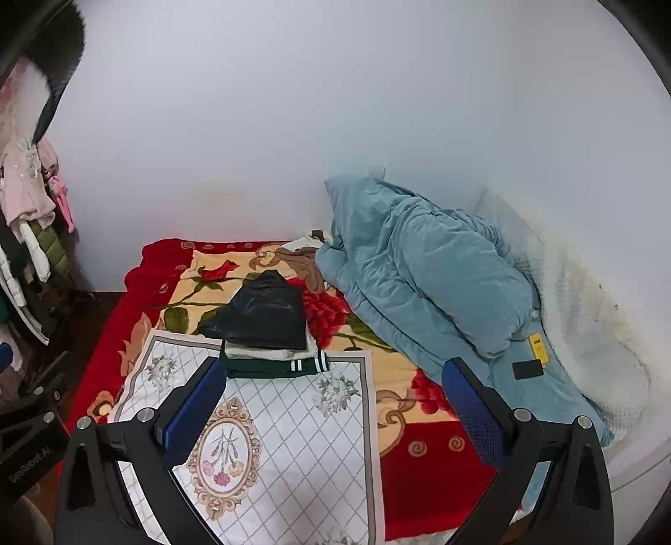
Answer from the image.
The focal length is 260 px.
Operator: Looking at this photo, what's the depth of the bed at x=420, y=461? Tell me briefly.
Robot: Looks like 21.8 inches.
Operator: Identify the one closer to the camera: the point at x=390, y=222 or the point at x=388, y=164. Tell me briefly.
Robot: The point at x=390, y=222 is closest.
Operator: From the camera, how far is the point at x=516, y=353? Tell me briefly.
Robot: Depth: 29.9 inches.
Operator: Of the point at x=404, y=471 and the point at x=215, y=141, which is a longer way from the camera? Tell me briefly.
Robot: Probably the point at x=215, y=141.
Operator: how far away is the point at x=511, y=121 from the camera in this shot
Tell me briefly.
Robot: 36.8 inches, roughly.
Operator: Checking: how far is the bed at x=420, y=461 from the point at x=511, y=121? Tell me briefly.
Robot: Roughly 63.3 inches in a straight line.
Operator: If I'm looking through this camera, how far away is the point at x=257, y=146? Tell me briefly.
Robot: 40.4 inches.
